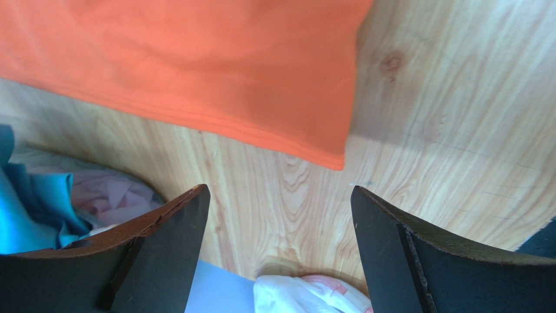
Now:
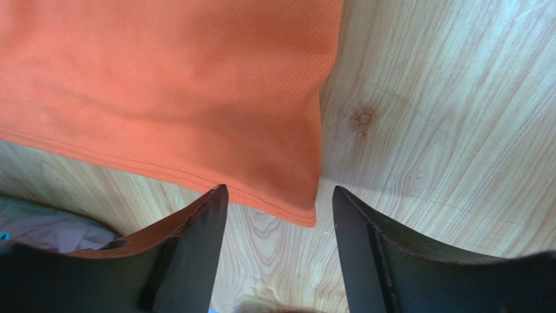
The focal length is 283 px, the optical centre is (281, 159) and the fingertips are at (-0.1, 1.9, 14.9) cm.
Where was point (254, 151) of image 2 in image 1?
[293, 95]
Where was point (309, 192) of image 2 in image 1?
[340, 136]
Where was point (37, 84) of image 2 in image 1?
[108, 38]
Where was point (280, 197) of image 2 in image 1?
[314, 141]
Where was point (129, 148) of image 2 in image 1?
[179, 98]
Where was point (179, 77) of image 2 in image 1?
[234, 24]
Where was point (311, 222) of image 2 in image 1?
[340, 164]
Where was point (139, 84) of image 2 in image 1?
[197, 32]
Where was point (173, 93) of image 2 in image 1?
[226, 40]
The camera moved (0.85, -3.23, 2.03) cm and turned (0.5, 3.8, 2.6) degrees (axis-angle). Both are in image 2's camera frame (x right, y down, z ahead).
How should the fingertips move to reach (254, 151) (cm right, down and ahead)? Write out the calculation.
In image 1: (293, 95)
Lens distortion: small
Corrected for the turn = (293, 95) rotated by (-0.5, -3.8, -2.6) degrees = (271, 98)
Shift in y = 98 − 151 = -53 px
Pixels from centre = 98 − 159 = -61 px
Depth = (focal length × move down − pixels from centre × move ahead) / shift = (283 × (-3.23) − (-61) × 2.03) / (-53) = (-914.09 − (-123.83)) / (-53) = -790.26 / (-53) = 14.9 cm
Right of the camera = (x − centre x) × depth / focal length = (254 − 281) × 14.9 / 283 = -1.4 cm
Down from the camera = (y − centre y) × depth / focal length = (151 − 159) × 14.9 / 283 = -0.4 cm
Offset = (right, down, depth) − fingertips = (-1.4, -0.4, 14.9) − (-0.1, 1.9, 14.9) = (-1.3, -2.3, 0.0) cm
Between the fingers? no
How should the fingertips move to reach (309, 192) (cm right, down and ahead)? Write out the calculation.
In image 1: (340, 136)
Lens distortion: small
Corrected for the turn = (340, 136) rotated by (-0.5, -3.8, -2.6) degrees = (320, 137)
Shift in y = 137 − 192 = -55 px
Pixels from centre = 137 − 159 = -22 px
Depth = (focal length × move down − pixels from centre × move ahead) / shift = (283 × (-3.23) − (-22) × 2.03) / (-55) = (-914.09 − (-44.66)) / (-55) = -869.43 / (-55) = 15.8 cm
Right of the camera = (x − centre x) × depth / focal length = (309 − 281) × 15.8 / 283 = 1.6 cm
Down from the camera = (y − centre y) × depth / focal length = (192 − 159) × 15.8 / 283 = 1.8 cm
Offset = (right, down, depth) − fingertips = (1.6, 1.8, 15.8) − (-0.1, 1.9, 14.9) = (1.7, -0.1, 0.9) cm
Between the fingers? maybe
